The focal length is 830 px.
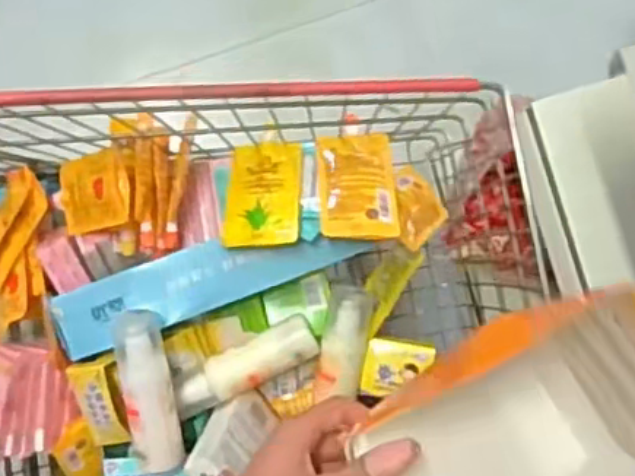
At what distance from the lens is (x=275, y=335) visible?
83.9cm

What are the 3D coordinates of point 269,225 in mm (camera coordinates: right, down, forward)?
(-45, -12, 776)

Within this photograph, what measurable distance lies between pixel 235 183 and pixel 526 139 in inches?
14.12

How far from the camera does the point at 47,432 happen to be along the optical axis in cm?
82.4

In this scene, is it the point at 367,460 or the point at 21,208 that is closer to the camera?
the point at 367,460

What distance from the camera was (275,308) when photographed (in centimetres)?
86.7

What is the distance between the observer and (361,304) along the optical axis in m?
0.83

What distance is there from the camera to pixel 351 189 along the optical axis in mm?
789

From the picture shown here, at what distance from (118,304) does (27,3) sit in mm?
770

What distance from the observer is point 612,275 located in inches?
37.54

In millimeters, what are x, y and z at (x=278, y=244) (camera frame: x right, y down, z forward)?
(-37, 6, 776)

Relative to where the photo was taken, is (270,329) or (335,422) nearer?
(335,422)

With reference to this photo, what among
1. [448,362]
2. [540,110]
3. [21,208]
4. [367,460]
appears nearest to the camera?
[367,460]

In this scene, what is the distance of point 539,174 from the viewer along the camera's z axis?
0.95 metres

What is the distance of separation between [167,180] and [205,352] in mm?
176

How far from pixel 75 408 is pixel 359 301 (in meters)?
0.30

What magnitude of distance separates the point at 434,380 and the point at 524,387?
6.0 cm

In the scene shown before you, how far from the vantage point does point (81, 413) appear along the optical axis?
824mm

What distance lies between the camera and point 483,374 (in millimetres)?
577

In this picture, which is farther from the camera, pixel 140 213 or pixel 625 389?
pixel 140 213

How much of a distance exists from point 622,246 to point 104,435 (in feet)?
1.96

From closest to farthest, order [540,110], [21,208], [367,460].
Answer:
[367,460]
[21,208]
[540,110]

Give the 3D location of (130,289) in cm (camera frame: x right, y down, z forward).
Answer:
(-17.5, 4.8, 78.0)
